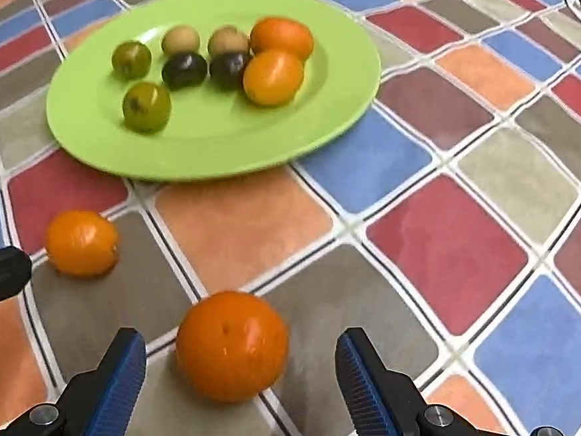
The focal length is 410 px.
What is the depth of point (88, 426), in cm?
7.6
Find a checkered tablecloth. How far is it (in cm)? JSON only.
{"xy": [447, 246], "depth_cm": 17.8}
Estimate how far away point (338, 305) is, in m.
0.17
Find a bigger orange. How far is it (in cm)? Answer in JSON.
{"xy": [232, 344], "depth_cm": 12.9}
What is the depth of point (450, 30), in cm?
29.3
